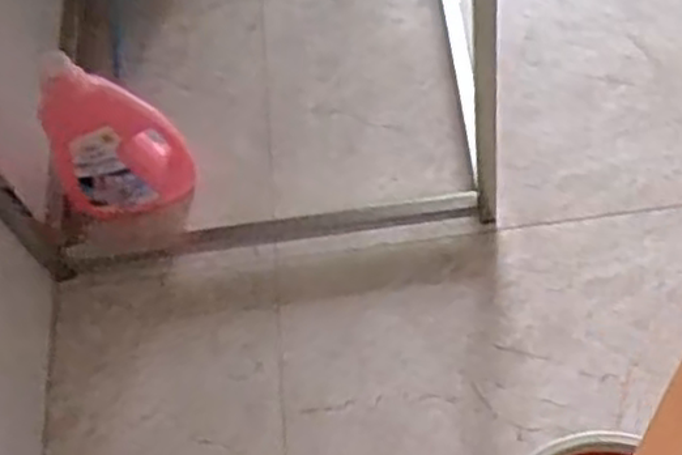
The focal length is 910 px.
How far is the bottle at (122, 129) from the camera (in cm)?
127.9
